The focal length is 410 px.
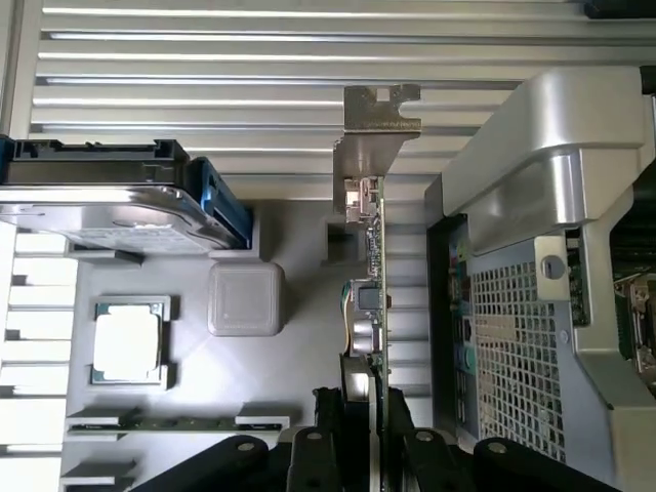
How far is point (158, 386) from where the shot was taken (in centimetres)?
27.7

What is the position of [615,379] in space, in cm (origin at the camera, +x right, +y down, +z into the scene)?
(9.8, 4.4, 13.5)

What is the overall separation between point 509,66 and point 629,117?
0.728ft

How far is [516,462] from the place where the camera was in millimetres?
87

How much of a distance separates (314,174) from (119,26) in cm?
20.9

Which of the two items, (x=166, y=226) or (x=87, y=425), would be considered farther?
(x=87, y=425)

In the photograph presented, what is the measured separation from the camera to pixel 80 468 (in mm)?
268

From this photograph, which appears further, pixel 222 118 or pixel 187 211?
pixel 222 118

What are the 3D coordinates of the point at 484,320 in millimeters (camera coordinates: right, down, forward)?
(90, 40, 231)

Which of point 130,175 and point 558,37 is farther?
point 558,37

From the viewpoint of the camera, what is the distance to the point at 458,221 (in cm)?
26.4

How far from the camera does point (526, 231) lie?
0.176 m

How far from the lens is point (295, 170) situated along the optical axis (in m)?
0.316

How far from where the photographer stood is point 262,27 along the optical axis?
33.5 cm

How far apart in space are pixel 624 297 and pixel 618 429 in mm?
197

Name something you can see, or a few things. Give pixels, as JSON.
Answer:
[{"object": "gpu", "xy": [371, 247]}]

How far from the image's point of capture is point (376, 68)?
0.330 metres

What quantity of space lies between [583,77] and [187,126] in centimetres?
27.3
